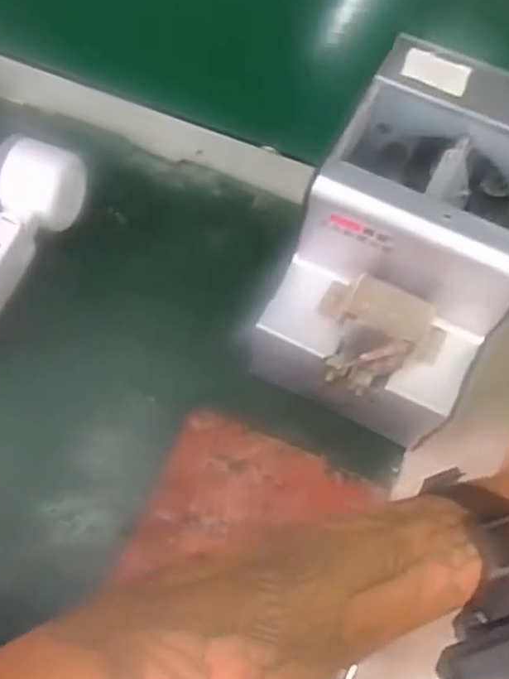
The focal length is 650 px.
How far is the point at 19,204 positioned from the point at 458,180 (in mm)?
286

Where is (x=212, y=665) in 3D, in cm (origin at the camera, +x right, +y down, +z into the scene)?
(-1.6, 12.5, 24.0)

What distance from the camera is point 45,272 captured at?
1.531 feet

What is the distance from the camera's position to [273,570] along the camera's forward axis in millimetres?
278

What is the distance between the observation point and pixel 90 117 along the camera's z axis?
521mm

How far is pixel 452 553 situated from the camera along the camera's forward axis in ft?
0.99

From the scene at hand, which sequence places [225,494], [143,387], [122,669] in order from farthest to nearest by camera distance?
[143,387] → [225,494] → [122,669]

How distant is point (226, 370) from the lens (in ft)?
1.58

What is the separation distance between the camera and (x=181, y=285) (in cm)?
49.2

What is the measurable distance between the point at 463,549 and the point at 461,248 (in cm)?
14.9

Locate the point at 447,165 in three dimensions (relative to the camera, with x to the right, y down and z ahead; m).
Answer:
(0.105, -0.095, 0.378)

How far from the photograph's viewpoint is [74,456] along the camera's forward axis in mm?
449

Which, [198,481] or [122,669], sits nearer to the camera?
[122,669]

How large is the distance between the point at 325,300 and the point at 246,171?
6.99 inches

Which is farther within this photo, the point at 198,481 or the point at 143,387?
the point at 143,387

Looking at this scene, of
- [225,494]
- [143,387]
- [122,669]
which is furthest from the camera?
[143,387]

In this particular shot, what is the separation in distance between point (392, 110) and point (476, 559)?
0.25 m

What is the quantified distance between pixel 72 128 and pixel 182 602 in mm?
401

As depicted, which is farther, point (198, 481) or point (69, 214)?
point (69, 214)

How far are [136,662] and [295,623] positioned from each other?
0.221ft

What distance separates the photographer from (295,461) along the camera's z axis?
39.1cm

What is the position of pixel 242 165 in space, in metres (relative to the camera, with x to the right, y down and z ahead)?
(-0.011, -0.136, 0.523)

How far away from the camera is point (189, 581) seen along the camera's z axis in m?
0.26
